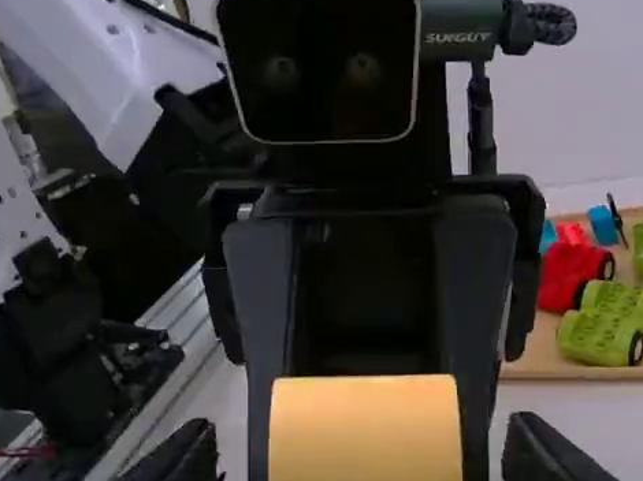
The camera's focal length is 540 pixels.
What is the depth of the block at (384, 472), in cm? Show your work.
Actual span ≈ 3.1 cm
Endpoints: (268, 472), (461, 472)
Span in the image = 461 - 268 = 193 px
Distance from the camera = focal length × actual span / span in the image = 540 × 3.1 / 193 = 8.7 cm
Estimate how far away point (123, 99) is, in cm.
24.1
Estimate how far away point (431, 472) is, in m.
0.09
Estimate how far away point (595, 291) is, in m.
0.46
